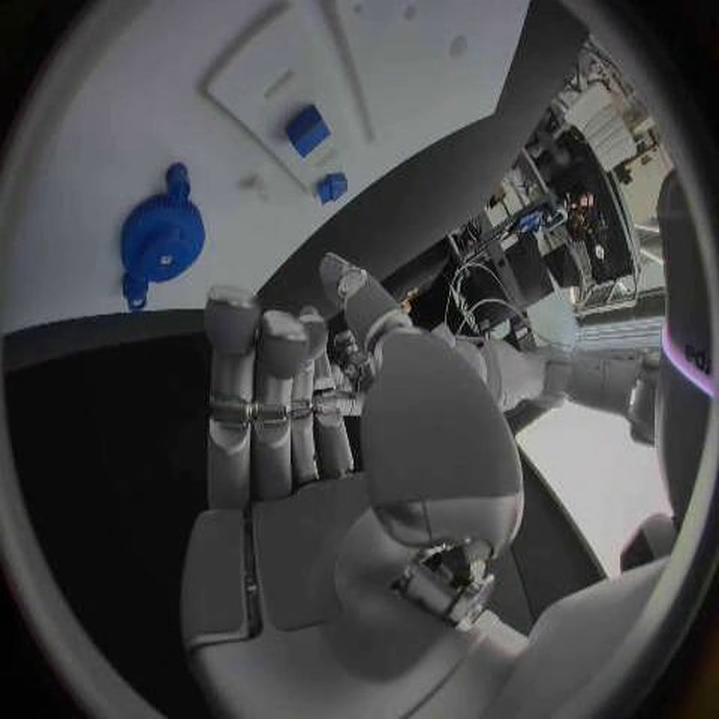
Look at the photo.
- distance camera to the surface at [403, 167]: 0.183 m.
- distance camera to the surface at [514, 295]: 0.879 m.
- distance camera to the surface at [225, 262]: 0.165 m.
- distance camera to the surface at [432, 156]: 0.185 m.
